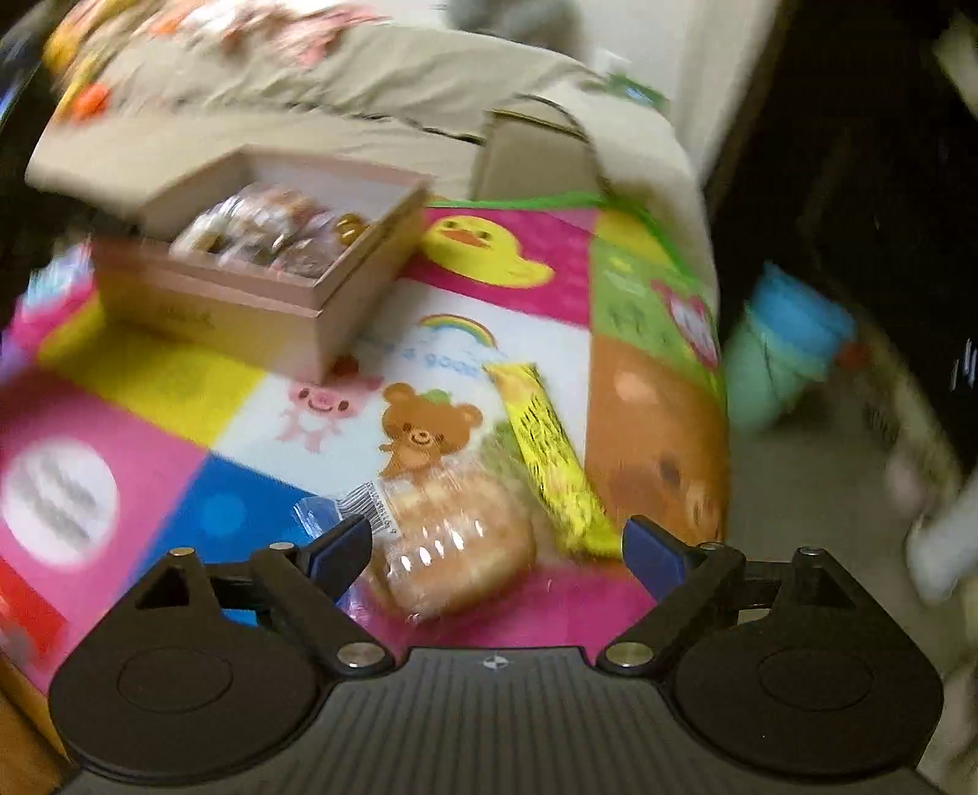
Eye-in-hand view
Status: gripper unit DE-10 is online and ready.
(1) How far from the item located at (788, 348) is the item located at (244, 305)? Answer in a sentence.
Solution: As the crow flies, the item located at (244, 305) to the item located at (788, 348) is 117 cm.
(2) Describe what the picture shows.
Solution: A gripper points at a packaged bread and a yellow packet on a colourful cartoon-print cover, with an open box of wrapped items behind them.
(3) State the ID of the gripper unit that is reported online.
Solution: DE-10
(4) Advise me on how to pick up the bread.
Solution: Grip it gently around its sides so that the soft bread isn't squashed.
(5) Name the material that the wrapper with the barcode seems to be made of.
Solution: Clear plastic
